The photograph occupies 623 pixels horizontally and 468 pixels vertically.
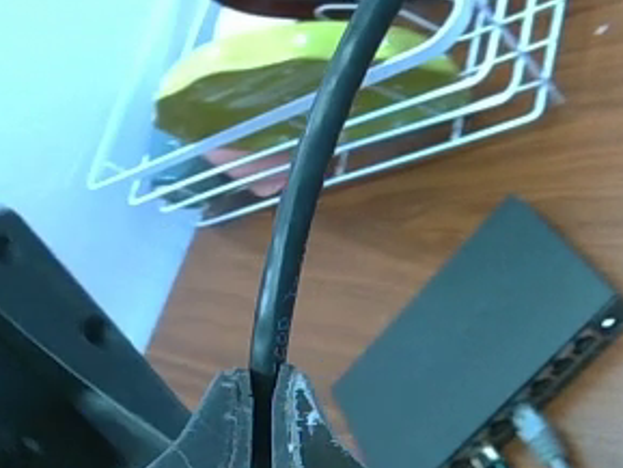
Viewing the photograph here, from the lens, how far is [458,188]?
54.7 cm

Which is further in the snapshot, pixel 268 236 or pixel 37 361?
pixel 268 236

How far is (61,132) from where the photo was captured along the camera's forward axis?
74.3 cm

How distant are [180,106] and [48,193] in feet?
0.890

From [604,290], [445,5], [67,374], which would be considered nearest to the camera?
[67,374]

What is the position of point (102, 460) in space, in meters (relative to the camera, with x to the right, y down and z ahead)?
(-0.053, 0.057, 0.207)

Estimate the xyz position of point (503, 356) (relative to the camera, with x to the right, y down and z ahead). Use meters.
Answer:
(0.095, 0.062, 0.425)

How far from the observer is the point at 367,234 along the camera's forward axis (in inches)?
23.41

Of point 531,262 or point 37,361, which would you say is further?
point 531,262

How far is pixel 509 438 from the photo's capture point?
42.7 cm

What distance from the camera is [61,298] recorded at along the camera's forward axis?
204mm

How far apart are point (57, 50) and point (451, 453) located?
0.510 metres

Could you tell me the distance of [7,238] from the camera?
205 mm

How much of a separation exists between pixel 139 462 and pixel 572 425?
10.62 inches

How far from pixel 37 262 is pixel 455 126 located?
38.8 cm

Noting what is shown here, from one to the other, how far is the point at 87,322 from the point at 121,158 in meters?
0.585

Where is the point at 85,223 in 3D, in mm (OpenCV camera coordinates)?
(-204, -9, 756)

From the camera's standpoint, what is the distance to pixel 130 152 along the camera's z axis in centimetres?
77.5

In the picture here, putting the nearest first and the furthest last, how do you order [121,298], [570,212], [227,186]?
[570,212], [227,186], [121,298]

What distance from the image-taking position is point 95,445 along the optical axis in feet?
0.677

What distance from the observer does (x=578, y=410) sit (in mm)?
407

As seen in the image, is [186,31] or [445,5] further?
[186,31]

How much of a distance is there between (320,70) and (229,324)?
0.905 feet
